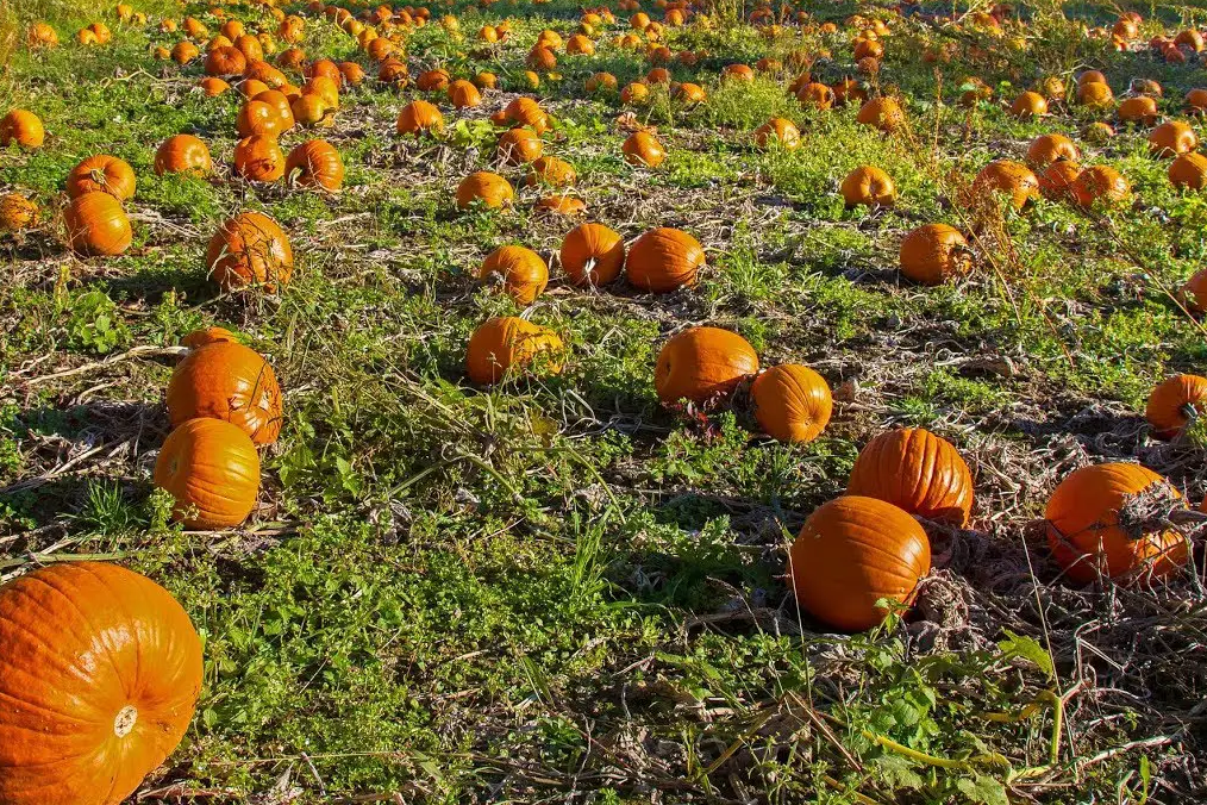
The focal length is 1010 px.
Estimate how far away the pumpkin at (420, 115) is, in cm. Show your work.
Endpoints: (396, 122), (444, 122)
Actual size ≈ 40.5 cm
Size in the image = 444 - 396 = 48 px
Depth = focal length * actual size / size in the image = 1010 * 40.5 / 48 = 852.2 cm
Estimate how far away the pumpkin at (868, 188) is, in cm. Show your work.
Endpoints: (840, 188), (896, 188)
Actual size ≈ 38.1 cm
Size in the image = 896 - 840 = 56 px
Depth = focal length * actual size / size in the image = 1010 * 38.1 / 56 = 687.2 cm
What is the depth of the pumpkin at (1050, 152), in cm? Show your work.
Endpoints: (1025, 158), (1078, 148)
Actual size ≈ 40.5 cm
Size in the image = sqrt((1078 - 1025)^2 + (158 - 148)^2) = 54 px
Depth = focal length * actual size / size in the image = 1010 * 40.5 / 54 = 757.5 cm
